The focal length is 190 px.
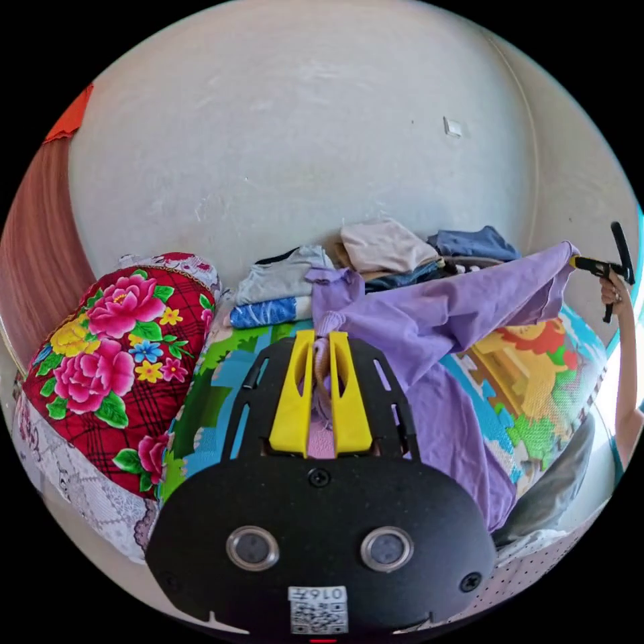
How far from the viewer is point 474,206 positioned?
2.981 feet

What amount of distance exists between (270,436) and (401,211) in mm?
1235

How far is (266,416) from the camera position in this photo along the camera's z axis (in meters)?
0.069

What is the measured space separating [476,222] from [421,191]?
55.9 cm

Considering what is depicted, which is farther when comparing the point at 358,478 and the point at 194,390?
the point at 194,390

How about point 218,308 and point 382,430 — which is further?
point 218,308

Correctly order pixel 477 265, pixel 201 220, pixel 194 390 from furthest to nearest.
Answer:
pixel 201 220
pixel 477 265
pixel 194 390

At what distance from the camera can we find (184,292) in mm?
678

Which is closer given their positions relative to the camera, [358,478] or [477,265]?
[358,478]

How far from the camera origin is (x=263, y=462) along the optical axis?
0.049 m

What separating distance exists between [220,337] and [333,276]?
20.75 inches

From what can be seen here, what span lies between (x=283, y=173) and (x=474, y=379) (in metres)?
1.144

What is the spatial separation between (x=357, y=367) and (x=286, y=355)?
0.125 feet

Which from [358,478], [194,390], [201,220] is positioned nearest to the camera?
[358,478]

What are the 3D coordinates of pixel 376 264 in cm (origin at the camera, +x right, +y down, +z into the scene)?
(20.6, -24.8, 69.9)

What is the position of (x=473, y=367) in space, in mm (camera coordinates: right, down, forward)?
(407, 106, 411)

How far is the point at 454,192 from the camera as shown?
85.3cm

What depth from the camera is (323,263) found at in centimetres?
80.0

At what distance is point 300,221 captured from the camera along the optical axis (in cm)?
92.0

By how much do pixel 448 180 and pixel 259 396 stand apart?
144.9 centimetres

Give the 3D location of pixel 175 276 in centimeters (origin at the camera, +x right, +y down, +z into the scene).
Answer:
(-66.8, -23.3, 68.5)

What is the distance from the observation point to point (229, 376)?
55.6 cm

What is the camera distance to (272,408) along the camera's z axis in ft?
0.237
